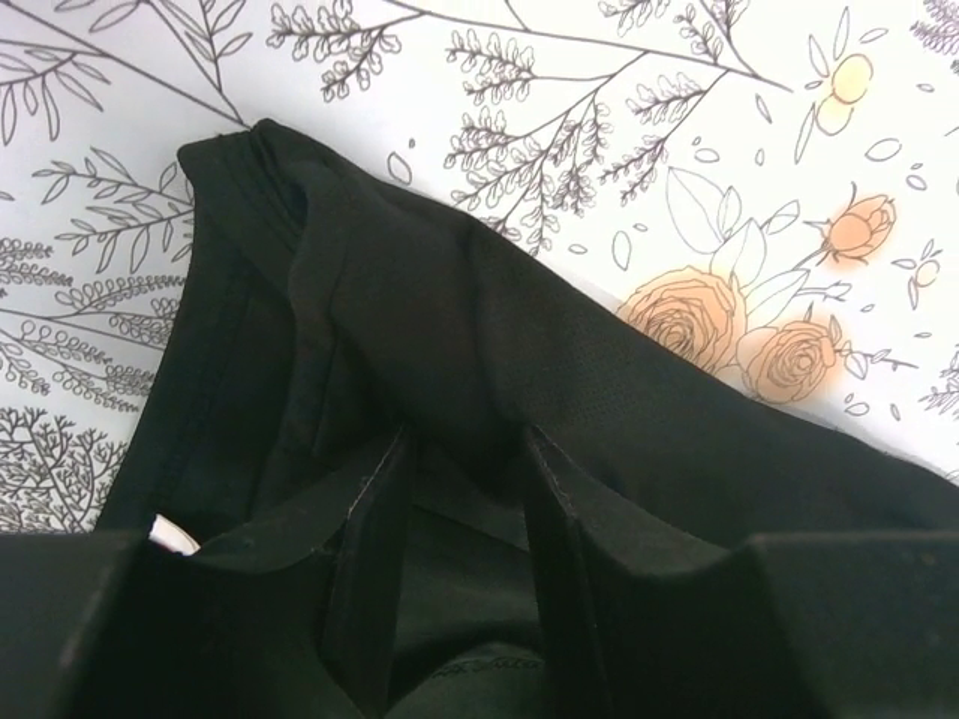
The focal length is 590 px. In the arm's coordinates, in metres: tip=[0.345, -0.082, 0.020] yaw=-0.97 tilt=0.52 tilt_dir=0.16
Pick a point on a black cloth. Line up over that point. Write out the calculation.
Black cloth: pixel (354, 310)
Spot straight below the gripper: (461, 433)
Gap right in the image ≈ -0.025 m
Gap up in the image ≈ 0.035 m
Image right, in the arm's axes = (cos(yaw), sin(yaw)) = (cos(-0.97), sin(-0.97)) = (0.565, -0.825)
Image up, in the arm's axes = (-sin(yaw), cos(yaw)) = (0.825, 0.565)
Move = gap right × image right + gap up × image up = -0.025 × (0.565, -0.825) + 0.035 × (0.825, 0.565) = (0.015, 0.040) m
Goal = tip + move = (0.345, -0.082) + (0.015, 0.040) = (0.360, -0.042) m
Distance to move = √(0.015² + 0.040²) = 0.043 m
Lined up already (within 0.02 m)? 0.043 ≥ 0.02, so no
